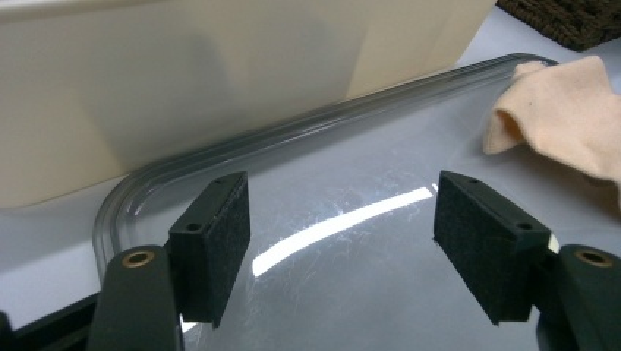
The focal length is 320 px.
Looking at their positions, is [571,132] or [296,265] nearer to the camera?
[296,265]

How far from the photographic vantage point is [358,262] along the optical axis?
0.421 feet

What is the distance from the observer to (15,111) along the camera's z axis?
3.63 inches

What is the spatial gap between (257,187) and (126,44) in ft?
0.241

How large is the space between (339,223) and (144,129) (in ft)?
0.284

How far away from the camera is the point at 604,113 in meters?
0.164

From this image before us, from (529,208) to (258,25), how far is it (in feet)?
0.490

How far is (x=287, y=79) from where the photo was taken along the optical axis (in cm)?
14.1

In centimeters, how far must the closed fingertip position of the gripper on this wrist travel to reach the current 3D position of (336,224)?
2.7

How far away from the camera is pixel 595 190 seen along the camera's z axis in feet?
0.542

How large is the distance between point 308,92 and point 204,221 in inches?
4.10

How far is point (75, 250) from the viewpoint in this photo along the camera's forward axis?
117mm

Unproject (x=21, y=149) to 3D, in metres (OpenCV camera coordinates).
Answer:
(-0.094, -0.008, 0.102)

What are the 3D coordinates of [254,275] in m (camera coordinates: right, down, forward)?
(-0.022, 0.038, 0.120)

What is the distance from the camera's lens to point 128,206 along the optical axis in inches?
5.09

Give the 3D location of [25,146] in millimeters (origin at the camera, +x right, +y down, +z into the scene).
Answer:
(-92, -9, 102)

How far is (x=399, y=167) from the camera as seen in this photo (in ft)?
0.525

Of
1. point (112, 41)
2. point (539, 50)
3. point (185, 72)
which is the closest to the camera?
point (112, 41)

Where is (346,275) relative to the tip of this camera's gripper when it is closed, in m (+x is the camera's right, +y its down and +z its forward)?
(0.004, 0.032, 0.011)

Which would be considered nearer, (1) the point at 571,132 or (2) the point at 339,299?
(2) the point at 339,299

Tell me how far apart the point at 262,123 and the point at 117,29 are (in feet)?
0.248

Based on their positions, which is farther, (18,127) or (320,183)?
(320,183)

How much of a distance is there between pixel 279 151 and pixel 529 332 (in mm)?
123

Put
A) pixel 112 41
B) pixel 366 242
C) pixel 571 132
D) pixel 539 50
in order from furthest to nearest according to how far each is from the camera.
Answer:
pixel 539 50 > pixel 571 132 > pixel 366 242 > pixel 112 41

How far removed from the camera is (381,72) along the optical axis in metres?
0.174

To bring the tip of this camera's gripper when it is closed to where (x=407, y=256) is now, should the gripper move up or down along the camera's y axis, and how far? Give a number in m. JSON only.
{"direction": "down", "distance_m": 0.026}

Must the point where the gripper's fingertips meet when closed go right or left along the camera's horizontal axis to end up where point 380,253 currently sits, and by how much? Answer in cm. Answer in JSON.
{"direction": "right", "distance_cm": 1.9}
